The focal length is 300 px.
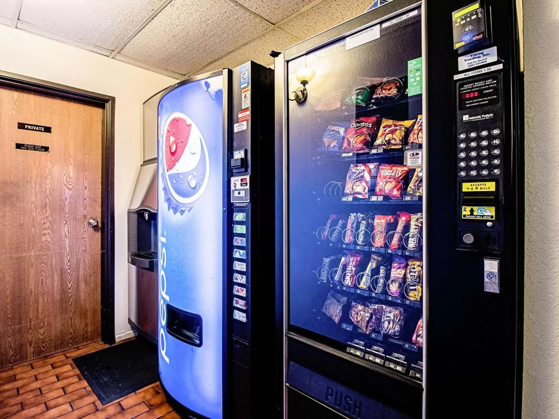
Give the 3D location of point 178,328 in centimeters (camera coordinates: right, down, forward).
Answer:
(-58, 69, 173)

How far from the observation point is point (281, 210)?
1289mm

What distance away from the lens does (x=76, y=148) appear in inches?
104

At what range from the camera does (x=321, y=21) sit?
2.07m

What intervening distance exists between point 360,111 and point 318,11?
1.22 meters

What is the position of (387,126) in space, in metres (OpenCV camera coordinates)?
(0.41, -0.31, 1.09)

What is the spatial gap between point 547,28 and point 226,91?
123cm

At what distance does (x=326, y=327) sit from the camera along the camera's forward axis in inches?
47.6

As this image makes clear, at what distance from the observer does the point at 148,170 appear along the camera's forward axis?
2.70m

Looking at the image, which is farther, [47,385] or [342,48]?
[47,385]

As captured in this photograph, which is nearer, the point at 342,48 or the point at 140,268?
the point at 342,48

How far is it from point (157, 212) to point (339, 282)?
1381 millimetres

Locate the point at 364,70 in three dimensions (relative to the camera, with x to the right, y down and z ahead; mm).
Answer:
(319, -516, 1086)

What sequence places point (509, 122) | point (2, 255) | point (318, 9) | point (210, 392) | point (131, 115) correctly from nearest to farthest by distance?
point (509, 122) < point (210, 392) < point (318, 9) < point (2, 255) < point (131, 115)

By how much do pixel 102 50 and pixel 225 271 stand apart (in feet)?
7.60

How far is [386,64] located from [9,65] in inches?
108

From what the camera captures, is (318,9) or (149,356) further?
(149,356)

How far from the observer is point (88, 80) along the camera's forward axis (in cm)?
261

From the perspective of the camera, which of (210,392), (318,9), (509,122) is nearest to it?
(509,122)

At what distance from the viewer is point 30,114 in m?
2.43

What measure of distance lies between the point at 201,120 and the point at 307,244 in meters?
0.87

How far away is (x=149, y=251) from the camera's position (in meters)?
2.74

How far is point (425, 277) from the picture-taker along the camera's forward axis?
0.88m
